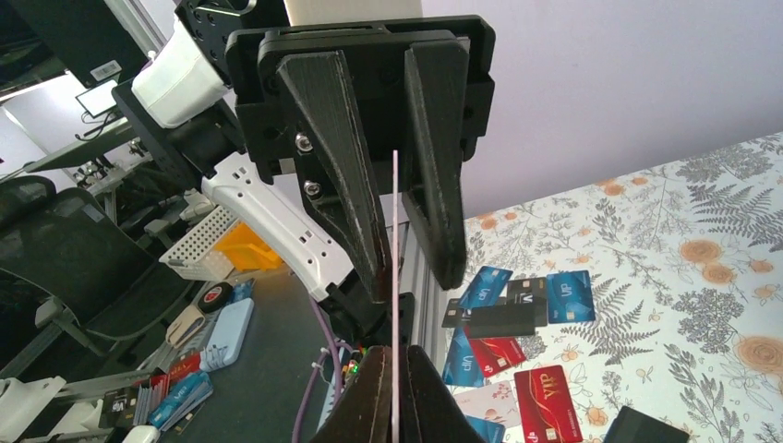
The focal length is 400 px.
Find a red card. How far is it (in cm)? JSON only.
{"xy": [550, 425], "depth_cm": 39.5}
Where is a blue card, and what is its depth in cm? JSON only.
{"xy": [569, 293], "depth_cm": 51.1}
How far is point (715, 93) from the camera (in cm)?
59.2
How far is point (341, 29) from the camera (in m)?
0.143
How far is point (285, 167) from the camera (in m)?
0.172
